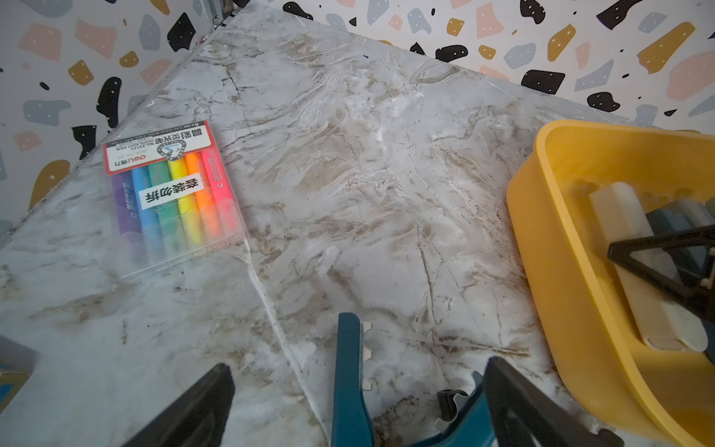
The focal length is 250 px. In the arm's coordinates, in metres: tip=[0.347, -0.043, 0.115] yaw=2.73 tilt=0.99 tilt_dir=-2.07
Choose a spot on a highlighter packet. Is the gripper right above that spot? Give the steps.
Highlighter packet: at (170, 193)
Going straight down, the gripper lands at: (337, 378)
Gap right in the picture ≈ -0.148 m
Gap up in the picture ≈ 0.133 m
Picture right, in the arm's axes = (cos(yaw), sin(yaw)) = (cos(2.73), sin(2.73)) = (-0.916, 0.400)
Picture up, in the arm's axes = (-sin(yaw), cos(yaw)) = (-0.400, -0.916)
Move = gap right × picture right + gap up × picture up = -0.148 × (-0.916, 0.400) + 0.133 × (-0.400, -0.916) = (0.082, -0.181) m
Goal = tip + move = (0.347, -0.043) + (0.082, -0.181) = (0.429, -0.224) m
Length of the move = √(0.082² + (-0.181)²) = 0.199 m
Lined up (within 0.02 m)? 0.199 ≥ 0.02, so no
